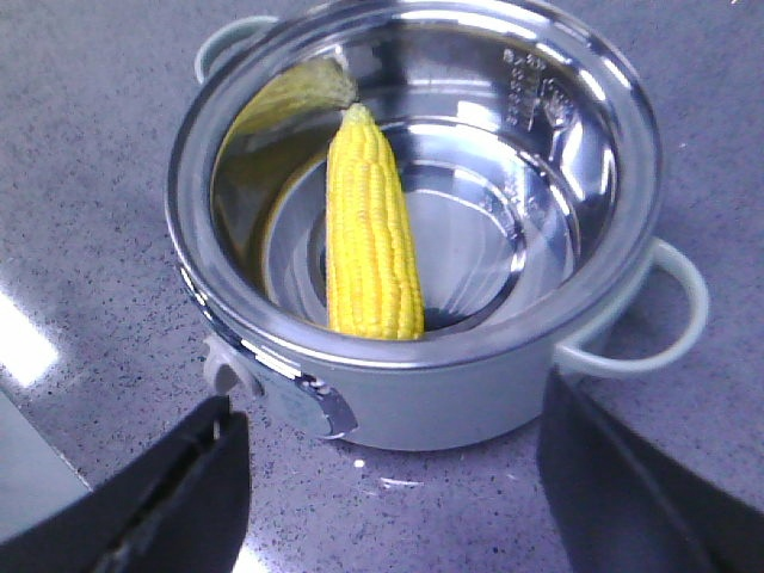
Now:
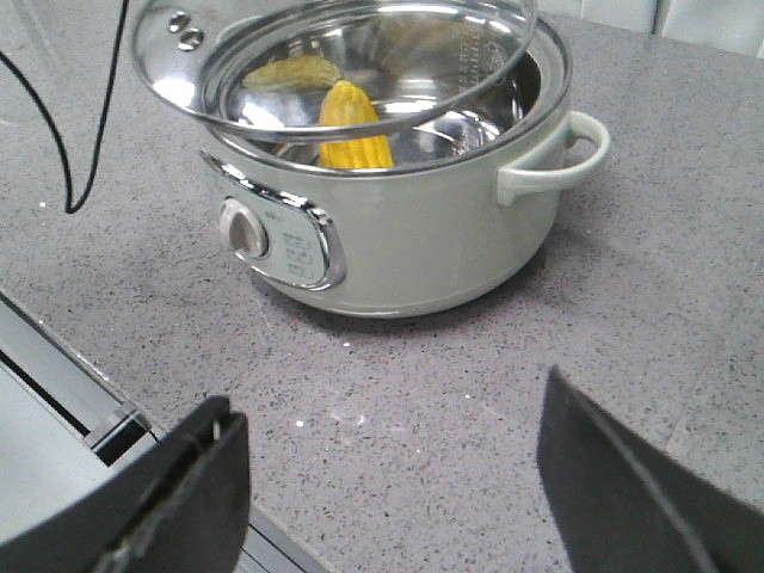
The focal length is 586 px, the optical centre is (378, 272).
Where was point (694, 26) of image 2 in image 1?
out of view
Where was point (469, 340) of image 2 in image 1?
[501, 469]
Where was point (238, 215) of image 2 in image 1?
[224, 366]
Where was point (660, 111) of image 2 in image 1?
[755, 122]
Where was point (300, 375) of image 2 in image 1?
[305, 504]
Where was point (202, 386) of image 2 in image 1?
hidden
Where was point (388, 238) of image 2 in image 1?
[409, 411]
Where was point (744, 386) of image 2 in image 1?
out of view
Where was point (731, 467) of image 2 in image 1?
out of view
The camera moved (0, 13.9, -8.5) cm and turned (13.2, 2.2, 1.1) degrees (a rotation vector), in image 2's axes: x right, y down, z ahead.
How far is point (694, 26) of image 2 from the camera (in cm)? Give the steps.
In image 1: out of view, so can't triangulate
Depth by eye ≈ 63.1 cm
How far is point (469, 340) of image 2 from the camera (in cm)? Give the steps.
In image 1: (501, 469)
Lens distortion: small
Without the rotation = (501, 469) rotated by (-13.2, -2.2, -1.1) degrees = (496, 630)
Disparity in y = 630 - 340 = 290 px
Pixels from centre = 630 - 272 = 358 px
Depth = (focal length × move down - pixels from centre × move ahead) / disparity = (586 × 13.9 - 358 × (-8.5)) / 290 = (8145.4 - (-3043)) / 290 = 11188.4 / 290 = 38.6 cm
